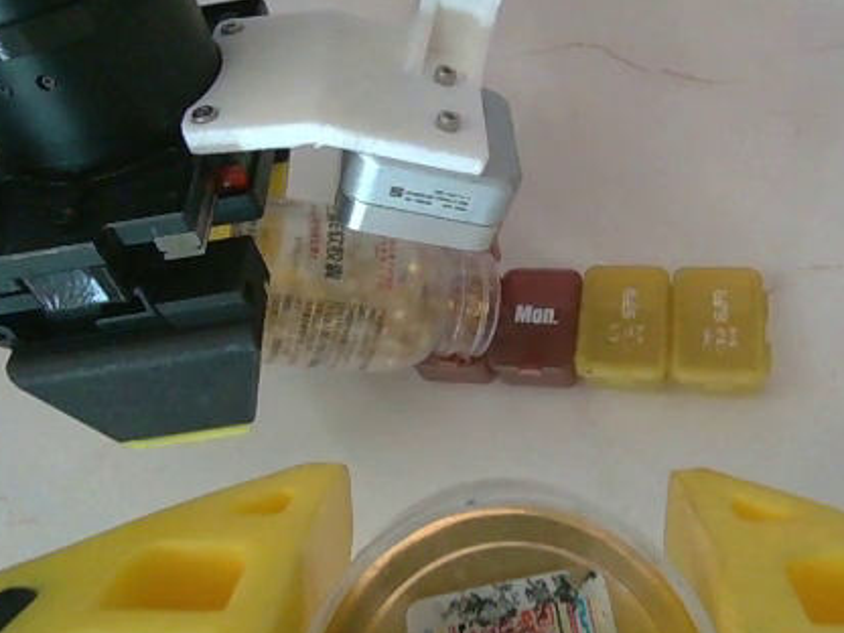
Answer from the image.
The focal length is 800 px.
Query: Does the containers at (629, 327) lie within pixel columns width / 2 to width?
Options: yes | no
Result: yes
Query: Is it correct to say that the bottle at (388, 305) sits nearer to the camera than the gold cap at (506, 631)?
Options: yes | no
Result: no
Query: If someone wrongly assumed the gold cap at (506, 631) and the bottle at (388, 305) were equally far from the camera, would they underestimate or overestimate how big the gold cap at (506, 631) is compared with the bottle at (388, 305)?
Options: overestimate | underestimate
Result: overestimate
